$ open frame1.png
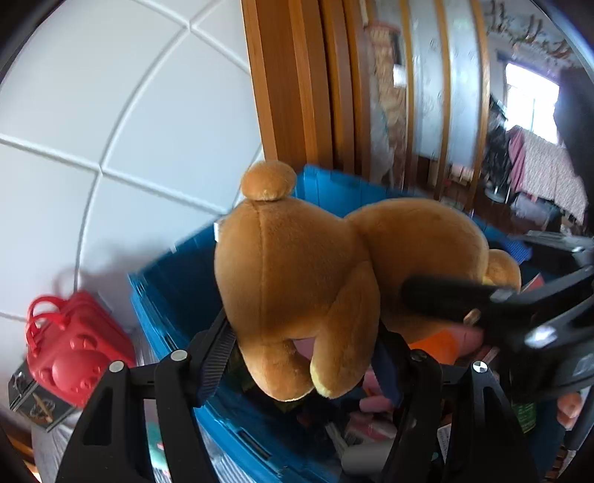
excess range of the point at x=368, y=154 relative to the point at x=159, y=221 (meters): 0.368
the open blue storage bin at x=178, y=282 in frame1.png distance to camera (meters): 0.327
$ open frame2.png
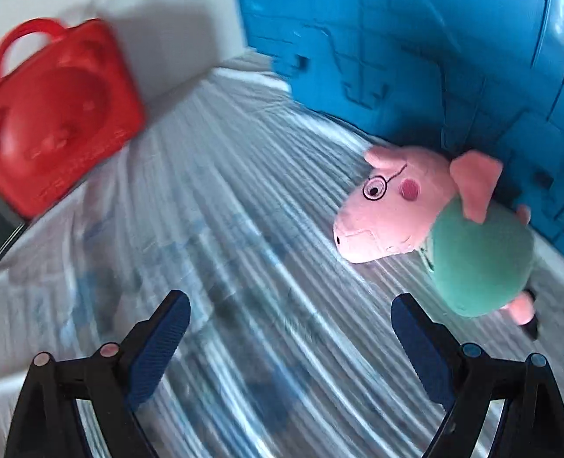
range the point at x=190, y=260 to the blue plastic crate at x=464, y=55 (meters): 0.302
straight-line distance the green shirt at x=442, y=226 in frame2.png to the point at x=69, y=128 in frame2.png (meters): 0.462
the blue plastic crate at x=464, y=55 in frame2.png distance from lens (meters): 0.133
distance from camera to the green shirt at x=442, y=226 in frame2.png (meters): 0.147
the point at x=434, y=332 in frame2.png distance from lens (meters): 0.076
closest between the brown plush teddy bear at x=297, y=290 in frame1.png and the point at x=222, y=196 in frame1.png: brown plush teddy bear at x=297, y=290 in frame1.png
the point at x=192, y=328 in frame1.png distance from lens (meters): 0.358
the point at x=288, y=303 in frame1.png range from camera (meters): 0.083
